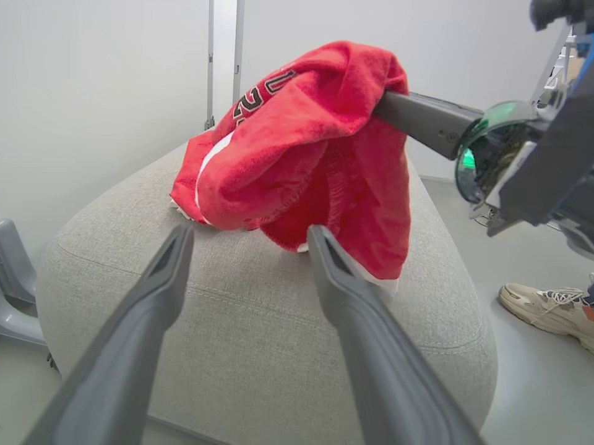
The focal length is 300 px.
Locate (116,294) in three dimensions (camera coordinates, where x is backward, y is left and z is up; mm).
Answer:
(-309, 196, -79)

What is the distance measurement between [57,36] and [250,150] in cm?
67.5

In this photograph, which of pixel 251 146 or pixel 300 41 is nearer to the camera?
pixel 251 146

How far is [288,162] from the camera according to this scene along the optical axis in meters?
0.167

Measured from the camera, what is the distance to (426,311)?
0.315 metres

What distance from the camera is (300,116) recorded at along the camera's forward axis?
15.2 centimetres

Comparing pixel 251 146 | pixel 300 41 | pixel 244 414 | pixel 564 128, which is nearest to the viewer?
pixel 564 128

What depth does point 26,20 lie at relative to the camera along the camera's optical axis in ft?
1.487

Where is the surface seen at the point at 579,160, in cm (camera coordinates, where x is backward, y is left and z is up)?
(-11.8, -10.3, 2.3)

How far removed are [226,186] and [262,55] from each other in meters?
1.396

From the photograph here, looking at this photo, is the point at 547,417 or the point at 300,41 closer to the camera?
the point at 547,417

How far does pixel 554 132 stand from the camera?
0.119m

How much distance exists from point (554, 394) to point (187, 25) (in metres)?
1.451

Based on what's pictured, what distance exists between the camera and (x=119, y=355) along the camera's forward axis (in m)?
0.059

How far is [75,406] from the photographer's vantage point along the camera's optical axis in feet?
0.158

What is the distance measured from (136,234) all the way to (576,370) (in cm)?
94.7

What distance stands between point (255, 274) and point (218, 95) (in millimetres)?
1340

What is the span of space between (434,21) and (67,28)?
4.047 ft

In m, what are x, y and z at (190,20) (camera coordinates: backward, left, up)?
(-1.038, 0.388, 0.744)

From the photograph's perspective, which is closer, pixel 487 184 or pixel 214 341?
pixel 487 184

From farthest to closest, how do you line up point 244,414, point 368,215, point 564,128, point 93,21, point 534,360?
1. point 534,360
2. point 93,21
3. point 244,414
4. point 368,215
5. point 564,128

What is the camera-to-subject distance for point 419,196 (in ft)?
1.802

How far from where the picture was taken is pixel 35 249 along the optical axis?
1.892 ft
